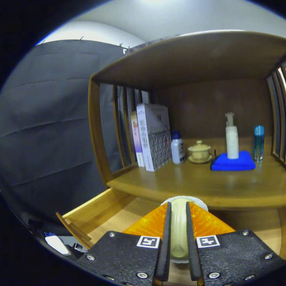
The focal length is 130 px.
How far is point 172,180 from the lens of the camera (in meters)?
0.33

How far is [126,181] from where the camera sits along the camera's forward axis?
38.1 cm

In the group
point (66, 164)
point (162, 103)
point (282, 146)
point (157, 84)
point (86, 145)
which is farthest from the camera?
point (86, 145)

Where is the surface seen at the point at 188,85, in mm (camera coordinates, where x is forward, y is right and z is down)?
(487, 177, -291)

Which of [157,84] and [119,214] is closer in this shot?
[119,214]

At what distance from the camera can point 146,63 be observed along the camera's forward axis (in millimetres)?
293

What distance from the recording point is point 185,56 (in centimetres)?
24.9

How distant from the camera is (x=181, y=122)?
538 mm

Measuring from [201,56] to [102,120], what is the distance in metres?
0.85

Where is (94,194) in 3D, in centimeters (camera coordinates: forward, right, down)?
(88.7, -39.5, 43.4)

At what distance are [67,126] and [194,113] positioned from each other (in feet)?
2.67

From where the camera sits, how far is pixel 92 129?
0.35m

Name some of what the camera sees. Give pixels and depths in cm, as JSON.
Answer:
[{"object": "white pump bottle", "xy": [231, 138], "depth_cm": 35.3}, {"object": "blue cap", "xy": [176, 135], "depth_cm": 43.7}, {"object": "folded blue cloth", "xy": [233, 161], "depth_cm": 31.4}, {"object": "countertop", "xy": [213, 187], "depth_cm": 24.7}, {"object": "open wooden drawer", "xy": [106, 214], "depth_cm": 33.6}, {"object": "saucer", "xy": [200, 160], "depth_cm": 40.0}]

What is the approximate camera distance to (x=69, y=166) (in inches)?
31.32

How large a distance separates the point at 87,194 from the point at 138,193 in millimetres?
752

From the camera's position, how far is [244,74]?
296 mm

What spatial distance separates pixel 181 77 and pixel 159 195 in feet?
1.47

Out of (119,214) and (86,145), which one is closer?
(119,214)
